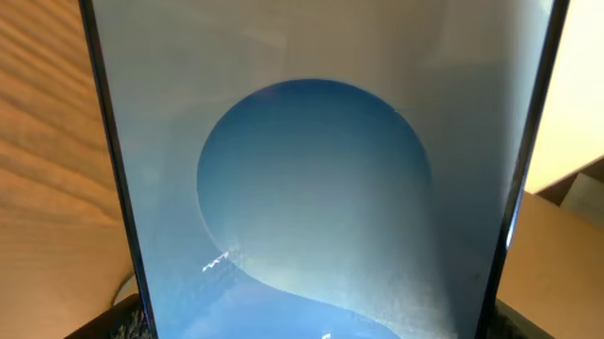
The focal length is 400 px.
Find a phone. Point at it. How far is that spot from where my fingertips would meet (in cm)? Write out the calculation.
Where the fingertips would meet: pixel (314, 318), depth ≈ 9.5 cm
Phone: pixel (322, 83), depth ≈ 6.8 cm
Ahead = object depth - fingertip depth = 6.8 - 9.5 = -2.7 cm
Right of the fingertips ≈ 0.2 cm
Down from the fingertips ≈ -5.0 cm
Distance = √(ahead² + right² + down²) = √((-2.7)² + 0.2² + (-5.0)²) = 5.7 cm
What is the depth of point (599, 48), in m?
0.37
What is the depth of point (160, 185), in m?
0.07
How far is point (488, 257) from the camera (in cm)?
7.8
